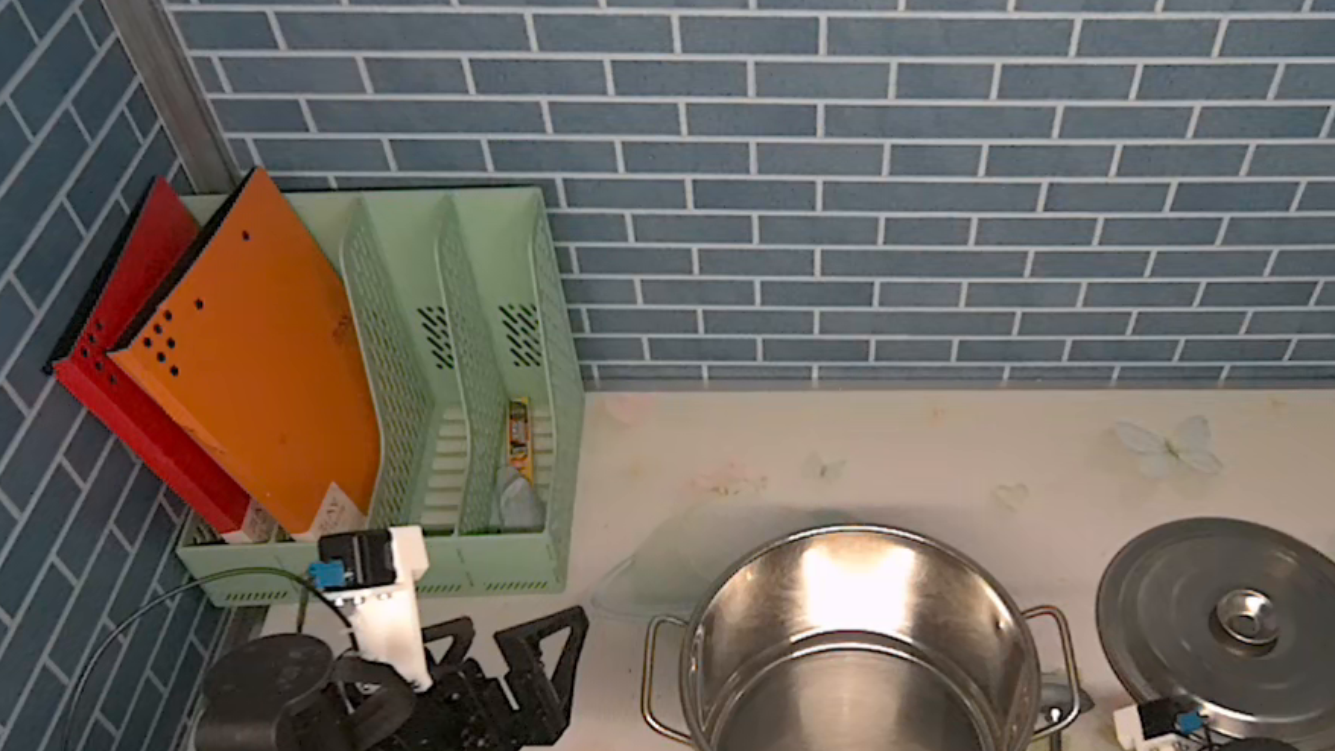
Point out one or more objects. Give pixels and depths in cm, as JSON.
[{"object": "red folder", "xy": [163, 228], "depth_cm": 91.7}, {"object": "orange folder", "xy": [266, 368], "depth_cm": 101.7}]
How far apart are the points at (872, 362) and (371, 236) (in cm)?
52.8
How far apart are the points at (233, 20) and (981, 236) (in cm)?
69.1
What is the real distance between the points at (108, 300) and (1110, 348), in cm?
95.0
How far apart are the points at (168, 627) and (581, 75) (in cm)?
60.5
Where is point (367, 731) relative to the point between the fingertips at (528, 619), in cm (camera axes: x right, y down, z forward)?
-5.2, 4.3, -12.5
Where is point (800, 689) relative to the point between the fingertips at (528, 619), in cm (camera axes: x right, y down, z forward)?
16.9, 9.1, 25.4
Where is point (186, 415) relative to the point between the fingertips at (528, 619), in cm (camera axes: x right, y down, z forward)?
-30.7, -13.8, 16.4
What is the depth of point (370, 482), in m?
1.035
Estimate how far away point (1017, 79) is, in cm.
98.2
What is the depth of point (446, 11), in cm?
93.4
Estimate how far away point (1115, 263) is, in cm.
114.0
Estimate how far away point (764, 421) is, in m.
1.221
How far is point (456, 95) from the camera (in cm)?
99.7
